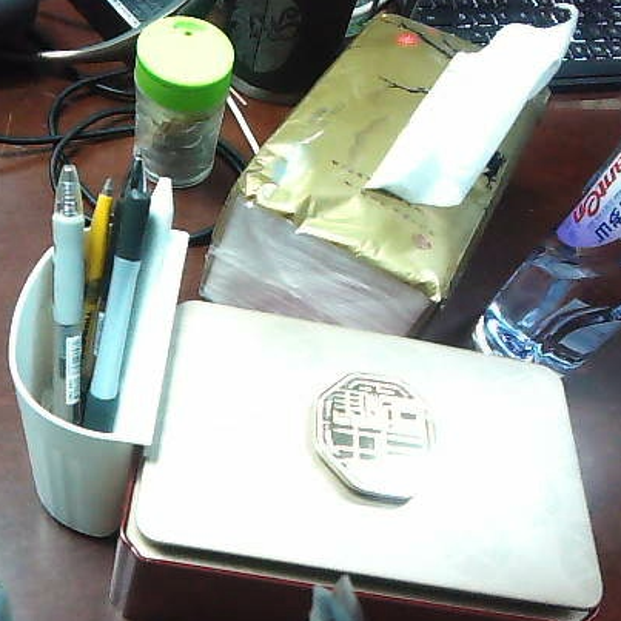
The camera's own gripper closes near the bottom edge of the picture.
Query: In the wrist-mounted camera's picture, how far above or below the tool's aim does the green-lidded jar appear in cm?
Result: Up 0.9 cm
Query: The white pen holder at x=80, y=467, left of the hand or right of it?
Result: Left
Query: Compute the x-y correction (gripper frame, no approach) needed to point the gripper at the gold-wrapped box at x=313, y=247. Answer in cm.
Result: Right 4.4 cm; down 4.6 cm
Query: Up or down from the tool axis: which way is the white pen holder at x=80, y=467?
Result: Down
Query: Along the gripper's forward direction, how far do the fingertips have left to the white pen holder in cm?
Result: 11.4 cm
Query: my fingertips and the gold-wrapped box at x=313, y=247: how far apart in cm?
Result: 22.6 cm
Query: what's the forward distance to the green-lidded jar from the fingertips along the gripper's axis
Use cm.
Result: 30.8 cm
